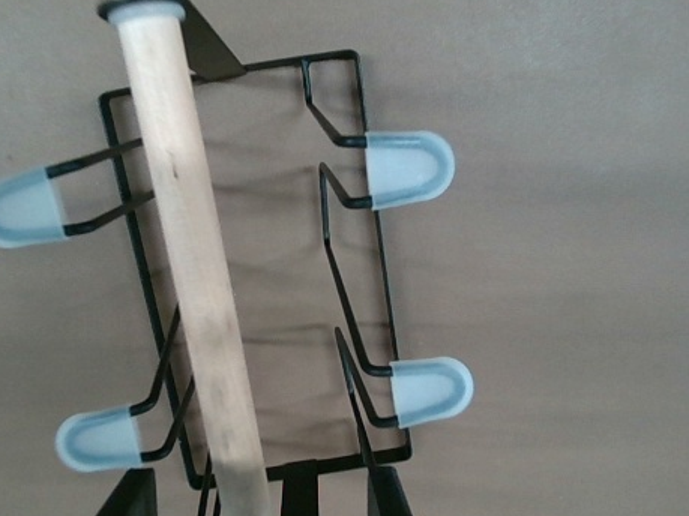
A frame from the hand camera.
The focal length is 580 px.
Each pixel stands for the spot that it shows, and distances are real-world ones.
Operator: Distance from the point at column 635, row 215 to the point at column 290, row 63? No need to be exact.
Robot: about 20 cm
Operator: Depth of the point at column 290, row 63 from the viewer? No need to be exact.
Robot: about 29 cm
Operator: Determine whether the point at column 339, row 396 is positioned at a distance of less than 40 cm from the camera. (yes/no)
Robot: yes
